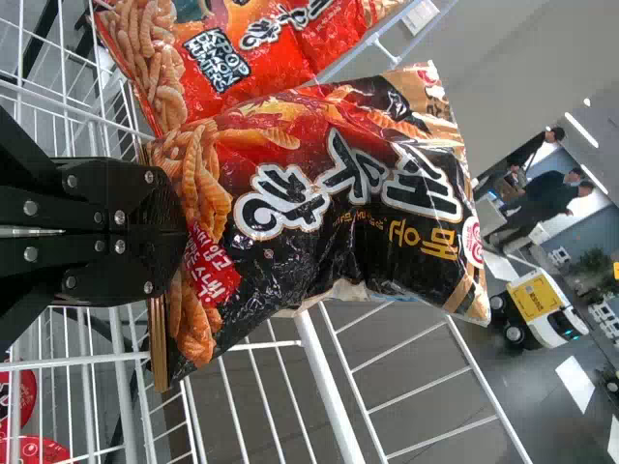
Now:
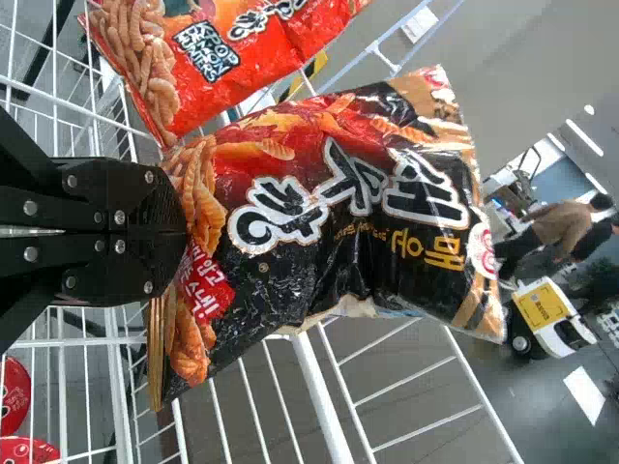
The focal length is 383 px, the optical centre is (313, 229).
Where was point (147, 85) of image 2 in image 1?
[155, 92]
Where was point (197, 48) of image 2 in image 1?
[207, 57]
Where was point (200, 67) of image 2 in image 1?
[210, 76]
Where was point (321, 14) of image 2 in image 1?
[336, 26]
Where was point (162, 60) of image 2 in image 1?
[171, 67]
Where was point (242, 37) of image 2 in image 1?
[253, 46]
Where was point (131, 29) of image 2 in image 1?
[141, 34]
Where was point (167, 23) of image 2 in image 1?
[178, 29]
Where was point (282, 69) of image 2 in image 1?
[294, 80]
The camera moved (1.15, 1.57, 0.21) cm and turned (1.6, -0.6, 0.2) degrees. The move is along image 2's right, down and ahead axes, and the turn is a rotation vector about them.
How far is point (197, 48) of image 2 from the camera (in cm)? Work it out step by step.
In image 1: (207, 57)
Lens distortion: small
Corrected for the turn = (207, 57) rotated by (-1.6, 0.6, -0.2) degrees = (212, 71)
Disparity in y = 71 - 48 = 23 px
Pixels from centre = 71 - 229 = -158 px
Depth = (focal length * move down - pixels from centre * move ahead) / disparity = (383 * 1.57 - (-158) * 0.21) / 23 = (601.31 - (-33.18)) / 23 = 634.49 / 23 = 27.6 cm
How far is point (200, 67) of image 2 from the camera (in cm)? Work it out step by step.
In image 1: (210, 76)
Lens distortion: small
Corrected for the turn = (210, 76) rotated by (-1.6, 0.6, -0.2) degrees = (215, 89)
Disparity in y = 89 - 67 = 22 px
Pixels from centre = 89 - 229 = -140 px
Depth = (focal length * move down - pixels from centre * move ahead) / disparity = (383 * 1.57 - (-140) * 0.21) / 22 = (601.31 - (-29.4)) / 22 = 630.71 / 22 = 28.7 cm
